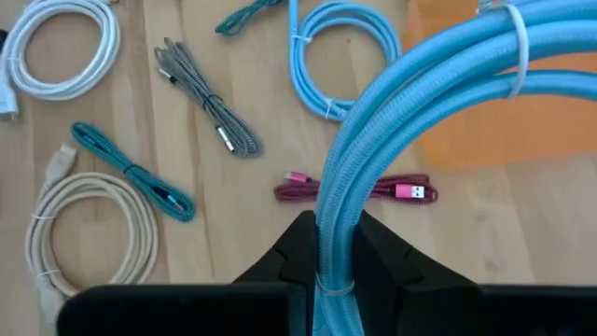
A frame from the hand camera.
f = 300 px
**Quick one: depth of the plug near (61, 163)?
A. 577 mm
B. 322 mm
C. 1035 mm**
B

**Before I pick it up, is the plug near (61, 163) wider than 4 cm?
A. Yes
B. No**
B

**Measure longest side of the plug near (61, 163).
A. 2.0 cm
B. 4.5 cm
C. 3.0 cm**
B

